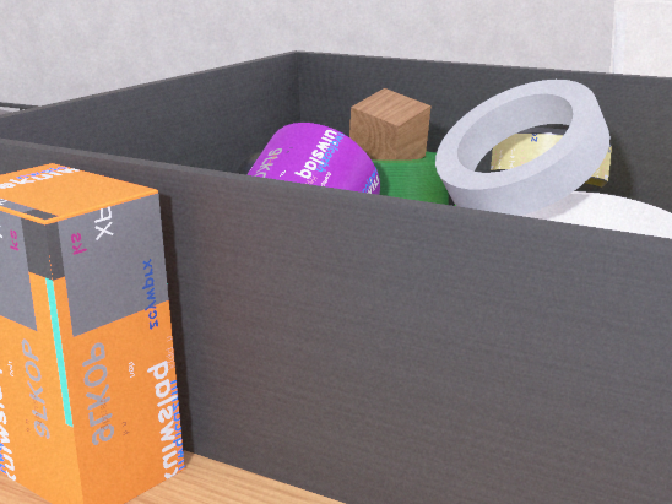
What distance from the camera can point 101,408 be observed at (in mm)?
490

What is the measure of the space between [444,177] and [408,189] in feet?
0.30

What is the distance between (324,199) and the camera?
455 mm

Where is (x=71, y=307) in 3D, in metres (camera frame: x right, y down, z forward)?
(-0.126, 0.026, 0.464)

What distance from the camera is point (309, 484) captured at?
1.699 ft

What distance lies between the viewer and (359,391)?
47.9cm

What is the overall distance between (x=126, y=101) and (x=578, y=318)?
0.45 metres

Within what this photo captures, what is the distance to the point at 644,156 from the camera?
75.8 cm

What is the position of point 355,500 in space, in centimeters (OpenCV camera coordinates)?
(1.0, 13.1, 50.3)

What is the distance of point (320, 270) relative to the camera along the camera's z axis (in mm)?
469

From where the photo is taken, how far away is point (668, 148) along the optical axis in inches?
29.36

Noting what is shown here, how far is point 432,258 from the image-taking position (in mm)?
432

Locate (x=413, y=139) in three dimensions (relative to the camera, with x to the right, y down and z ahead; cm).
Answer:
(5.7, -8.3, 70.3)

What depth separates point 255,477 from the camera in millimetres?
534

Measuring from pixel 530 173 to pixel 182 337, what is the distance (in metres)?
0.22
